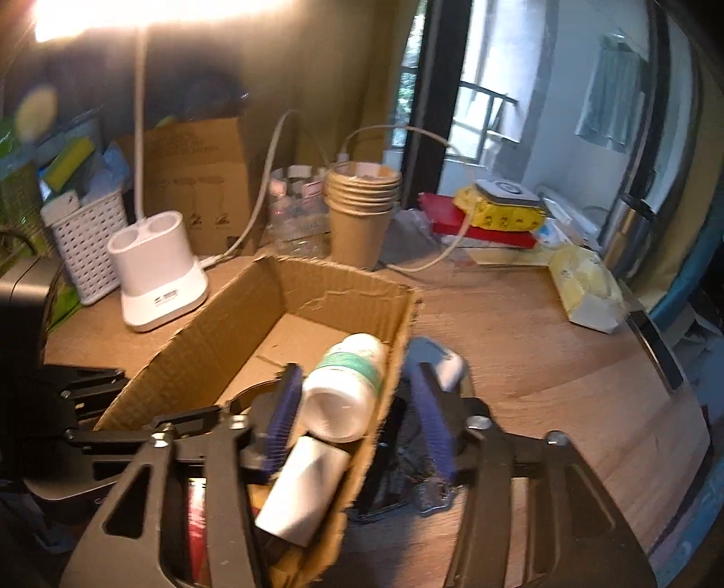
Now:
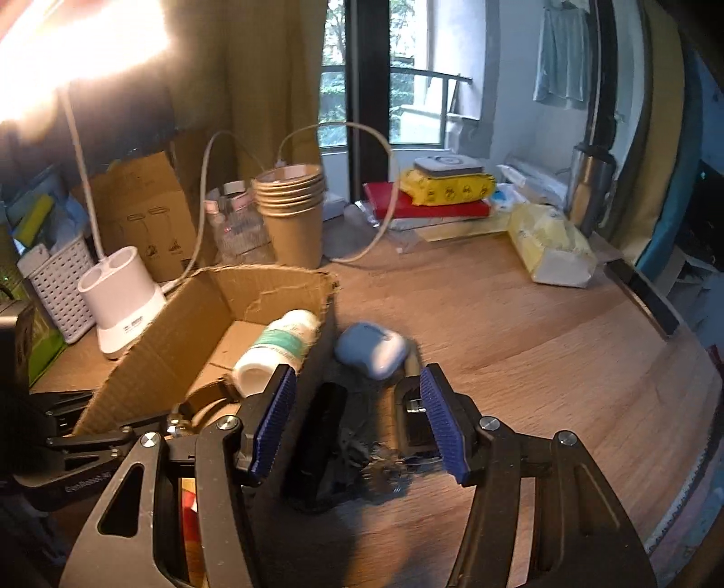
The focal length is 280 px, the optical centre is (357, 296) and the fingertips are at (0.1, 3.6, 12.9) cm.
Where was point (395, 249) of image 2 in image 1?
[447, 266]
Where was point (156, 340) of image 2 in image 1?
[207, 327]
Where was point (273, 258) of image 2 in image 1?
[326, 252]
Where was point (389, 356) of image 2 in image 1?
[450, 376]
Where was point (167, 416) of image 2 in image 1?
[217, 414]
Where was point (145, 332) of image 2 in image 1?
[195, 315]
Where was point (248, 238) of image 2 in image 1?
[304, 226]
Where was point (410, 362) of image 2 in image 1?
[464, 383]
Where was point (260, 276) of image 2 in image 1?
[332, 275]
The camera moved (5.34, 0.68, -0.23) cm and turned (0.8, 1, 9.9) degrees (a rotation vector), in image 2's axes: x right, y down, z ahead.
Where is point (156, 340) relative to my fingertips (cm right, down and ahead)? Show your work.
Match in image 1: (207, 327)
Lens distortion: too large to triangulate
Depth ≈ 17.2 cm
Right of the camera ≈ -15.4 cm
Down from the camera ≈ 3.4 cm
From the fingertips = (right, down, depth) − fingertips = (-15.4, 3.4, 17.2) − (0.1, 3.6, 12.9) = (-15.5, -0.2, 4.3) cm
If I closed now, would that point be between the fingertips? no
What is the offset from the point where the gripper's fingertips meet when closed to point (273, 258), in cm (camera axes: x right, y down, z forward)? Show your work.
Match in image 1: (326, 252)
Lens distortion: too large to triangulate
Depth ≈ 33.5 cm
Right of the camera ≈ -10.5 cm
Down from the camera ≈ -4.7 cm
From the fingertips = (right, down, depth) − fingertips = (-10.5, -4.7, 33.5) − (0.1, 3.6, 12.9) = (-10.6, -8.3, 20.6) cm
If I closed now, would that point be between the fingertips? no
